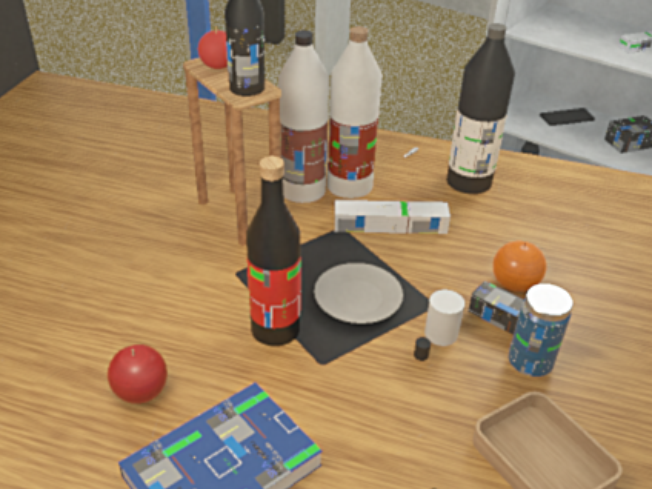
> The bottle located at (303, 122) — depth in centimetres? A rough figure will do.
129 cm.
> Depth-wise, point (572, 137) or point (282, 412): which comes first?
Point (282, 412).
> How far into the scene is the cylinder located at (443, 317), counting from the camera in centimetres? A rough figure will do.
109 cm.
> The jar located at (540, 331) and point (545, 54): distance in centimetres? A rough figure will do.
166 cm.
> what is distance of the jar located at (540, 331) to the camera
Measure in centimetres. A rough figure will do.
102 cm.
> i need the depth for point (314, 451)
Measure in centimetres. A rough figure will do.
93 cm.
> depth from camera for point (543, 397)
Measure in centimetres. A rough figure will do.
102 cm.
